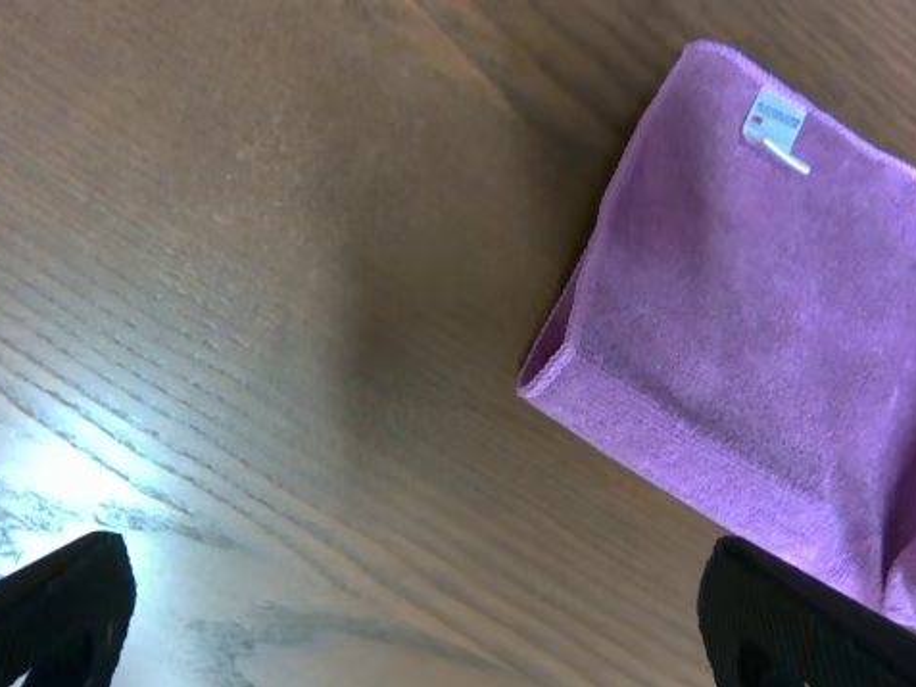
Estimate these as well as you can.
Question: how far is the cloth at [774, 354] off the gripper centerline, left or right? Give it in centimetres.
Answer: 13.6cm to the right

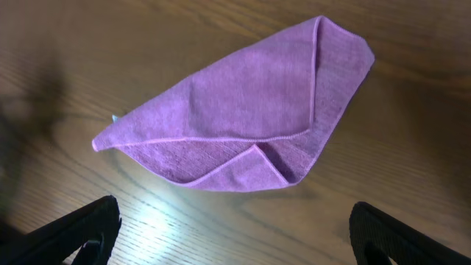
Question: how far is the cloth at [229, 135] off the gripper centerline, left or right? Give it in centimetres.
Answer: 0.6cm to the left

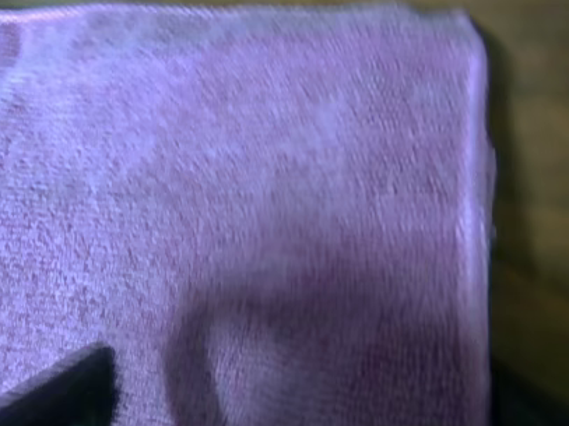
Question: how far is the cloth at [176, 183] off the gripper centerline, left or right? Give it in centimetres.
Answer: 3.1cm to the left

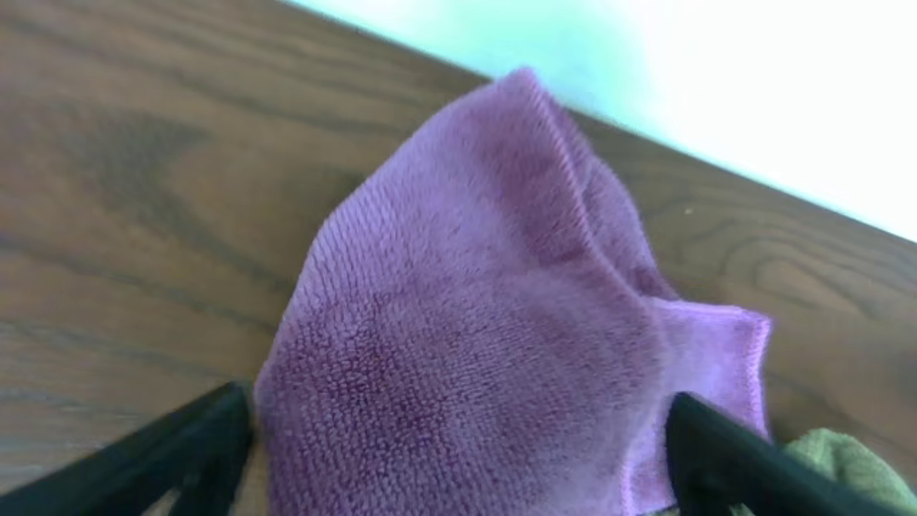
Question: how far is the lime-green cloth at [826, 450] off the gripper centerline, left or right? Give it in centimetres.
Answer: 15.7cm to the right

